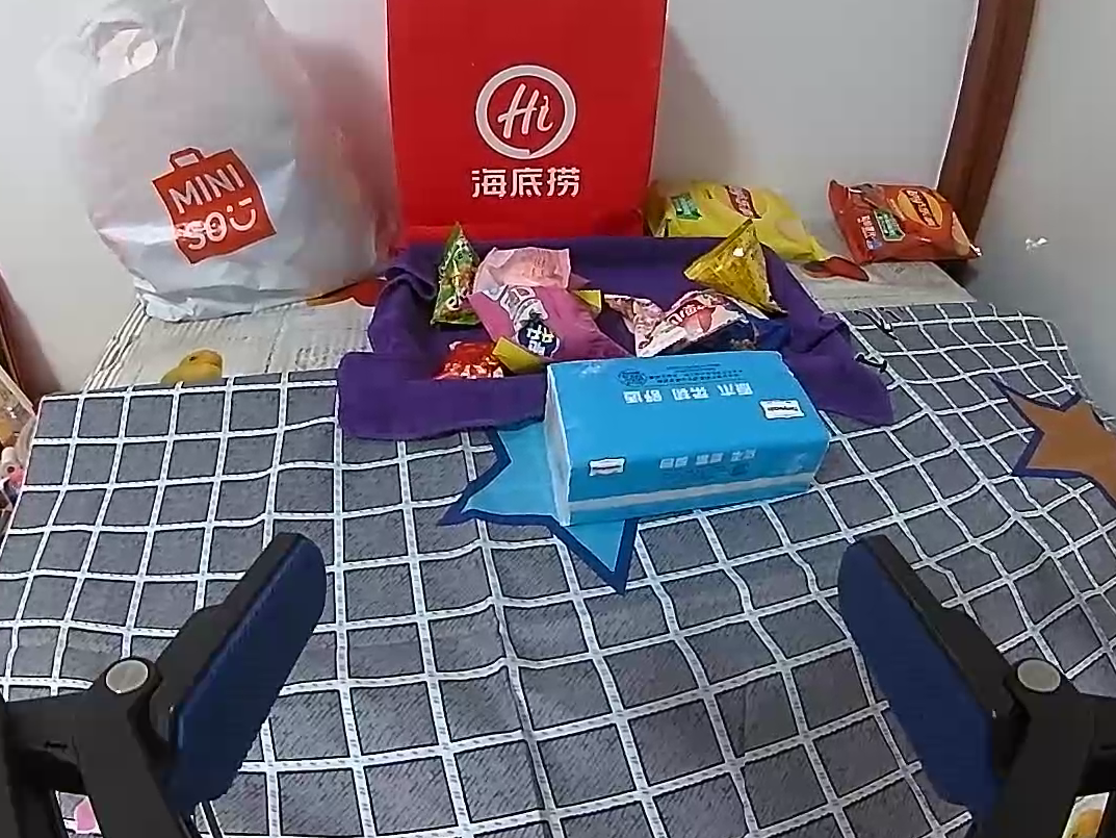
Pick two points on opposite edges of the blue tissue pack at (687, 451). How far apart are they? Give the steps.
Physical size: about 9.3 cm
Opposite edges: (678, 355), (693, 508)
Size in the image = sqrt((693 - 678)^2 + (508 - 355)^2) = 154 px
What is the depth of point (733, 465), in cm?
35.1
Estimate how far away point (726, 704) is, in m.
0.266
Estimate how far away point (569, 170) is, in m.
0.547
